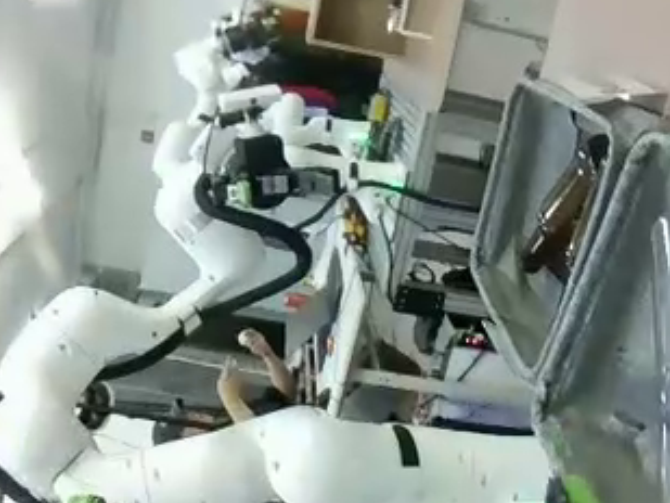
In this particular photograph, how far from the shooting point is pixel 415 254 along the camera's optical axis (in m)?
2.546

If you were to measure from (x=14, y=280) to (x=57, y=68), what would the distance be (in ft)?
3.871

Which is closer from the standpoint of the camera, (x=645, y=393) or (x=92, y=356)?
(x=645, y=393)

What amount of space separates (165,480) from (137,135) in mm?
4522

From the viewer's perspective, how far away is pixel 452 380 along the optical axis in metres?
2.461

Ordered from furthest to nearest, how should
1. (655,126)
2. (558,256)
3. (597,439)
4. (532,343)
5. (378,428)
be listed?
(378,428), (558,256), (532,343), (655,126), (597,439)

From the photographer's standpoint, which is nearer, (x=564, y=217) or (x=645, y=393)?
(x=645, y=393)

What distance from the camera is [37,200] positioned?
4.076 m

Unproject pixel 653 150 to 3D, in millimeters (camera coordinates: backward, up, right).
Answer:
(-501, 69, 214)

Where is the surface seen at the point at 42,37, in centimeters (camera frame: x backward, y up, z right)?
(-381.2, 112.3, -150.7)

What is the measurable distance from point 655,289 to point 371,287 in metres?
1.957

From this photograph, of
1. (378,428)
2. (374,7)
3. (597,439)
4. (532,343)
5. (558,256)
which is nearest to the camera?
(597,439)

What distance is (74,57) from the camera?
13.954ft

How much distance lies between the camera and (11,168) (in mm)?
3701

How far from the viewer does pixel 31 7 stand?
11.884ft

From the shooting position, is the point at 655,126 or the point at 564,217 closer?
the point at 655,126

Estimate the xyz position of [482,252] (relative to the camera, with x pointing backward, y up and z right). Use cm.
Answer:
(-87.6, -0.1, 16.5)

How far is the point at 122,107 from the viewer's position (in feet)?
16.649

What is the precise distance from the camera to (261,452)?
0.889 metres

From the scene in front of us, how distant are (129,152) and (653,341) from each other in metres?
4.934

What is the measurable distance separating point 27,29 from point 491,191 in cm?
339.7

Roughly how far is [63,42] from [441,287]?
9.171 feet

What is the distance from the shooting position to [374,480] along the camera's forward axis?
2.851 feet
